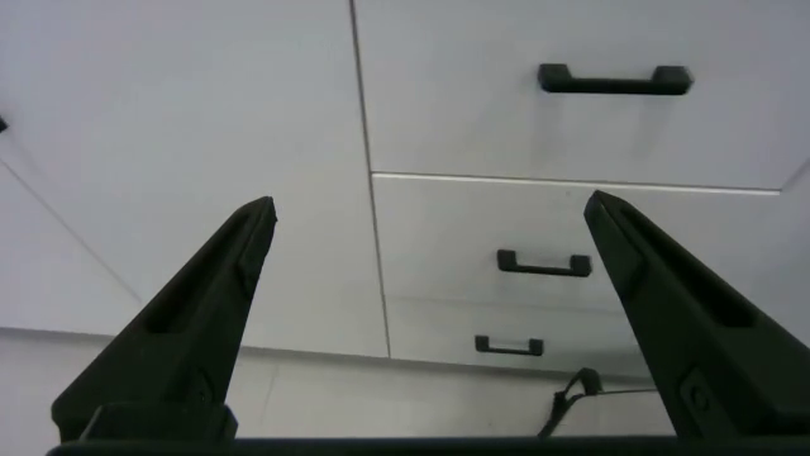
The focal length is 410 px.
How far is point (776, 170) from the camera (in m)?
0.345
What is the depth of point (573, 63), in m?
0.289
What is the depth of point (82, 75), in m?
0.320
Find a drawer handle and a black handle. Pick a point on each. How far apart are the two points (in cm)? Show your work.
Drawer handle: pixel (580, 267), depth ≈ 44.1 cm
Black handle: pixel (671, 82), depth ≈ 27.8 cm
Offset in the image plane ≈ 13.8 cm
Depth offset = 44.1 - 27.8 = 16.3 cm
Distance = sqrt(offset in the image plane^2 + depth offset^2) = sqrt(13.8^2 + 16.3^2) = 21.4 cm
